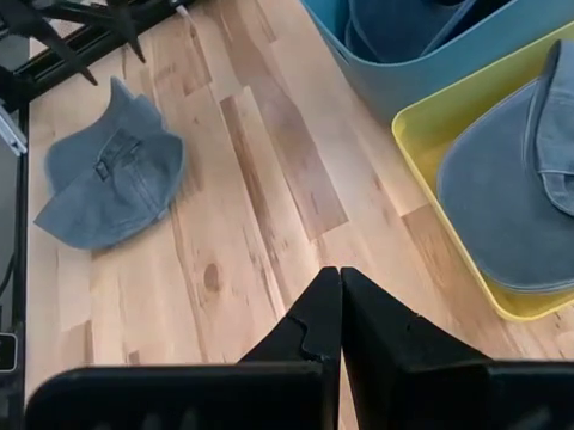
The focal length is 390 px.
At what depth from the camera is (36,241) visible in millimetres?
538

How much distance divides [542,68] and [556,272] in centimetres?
17.9

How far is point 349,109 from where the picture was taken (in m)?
0.425

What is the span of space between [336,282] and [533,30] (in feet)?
1.019

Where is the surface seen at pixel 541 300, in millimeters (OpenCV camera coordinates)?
(191, 64, 278)

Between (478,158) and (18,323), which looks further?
(18,323)

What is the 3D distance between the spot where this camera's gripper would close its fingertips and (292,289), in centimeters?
26.8

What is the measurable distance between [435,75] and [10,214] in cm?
60.5

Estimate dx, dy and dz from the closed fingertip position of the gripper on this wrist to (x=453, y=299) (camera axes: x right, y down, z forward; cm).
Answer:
(12.2, 5.1, 20.4)

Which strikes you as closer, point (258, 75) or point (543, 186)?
point (543, 186)

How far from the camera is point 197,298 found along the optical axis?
40.7cm

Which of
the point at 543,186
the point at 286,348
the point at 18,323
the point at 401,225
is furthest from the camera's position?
the point at 18,323

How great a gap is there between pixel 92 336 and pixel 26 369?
0.096 meters

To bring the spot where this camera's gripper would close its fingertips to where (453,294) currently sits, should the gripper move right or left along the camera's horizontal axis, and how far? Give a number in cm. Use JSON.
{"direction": "right", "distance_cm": 12.2}

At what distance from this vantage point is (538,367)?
34 mm

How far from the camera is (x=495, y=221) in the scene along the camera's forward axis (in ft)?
1.020

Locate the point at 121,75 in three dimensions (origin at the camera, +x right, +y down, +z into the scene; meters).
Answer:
(-0.256, -0.216, 0.614)

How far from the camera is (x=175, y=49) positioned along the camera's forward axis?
587 millimetres

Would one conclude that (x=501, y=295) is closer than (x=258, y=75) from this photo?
Yes

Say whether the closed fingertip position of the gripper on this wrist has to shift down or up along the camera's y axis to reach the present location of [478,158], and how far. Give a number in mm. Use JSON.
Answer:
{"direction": "up", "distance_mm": 68}

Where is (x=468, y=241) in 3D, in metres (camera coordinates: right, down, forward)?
(0.152, 0.023, 0.317)

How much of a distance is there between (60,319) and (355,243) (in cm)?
36.2

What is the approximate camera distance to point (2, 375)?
1.437 feet

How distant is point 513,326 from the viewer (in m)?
0.289

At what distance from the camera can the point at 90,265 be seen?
48.2cm

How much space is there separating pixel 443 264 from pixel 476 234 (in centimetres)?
3.7

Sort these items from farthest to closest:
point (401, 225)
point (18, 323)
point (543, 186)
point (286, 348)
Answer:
point (18, 323), point (401, 225), point (543, 186), point (286, 348)
